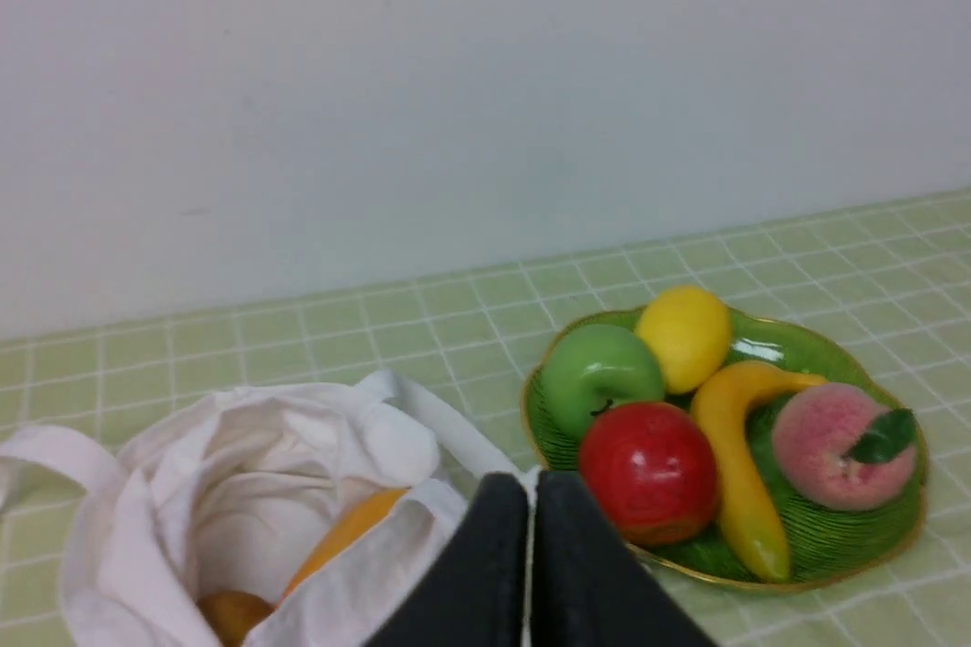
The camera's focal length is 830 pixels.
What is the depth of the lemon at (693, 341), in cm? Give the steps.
True span ~ 6.5 cm
Edge pixels: (665, 290), (711, 374)
Span in pixels = sqrt((711 - 665)**2 + (374 - 290)**2) = 96 px
Depth = focal length * true span / span in pixels = 830 * 6.5 / 96 = 56.2 cm
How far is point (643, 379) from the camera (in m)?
0.500
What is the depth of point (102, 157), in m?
0.553
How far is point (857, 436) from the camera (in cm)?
47.7
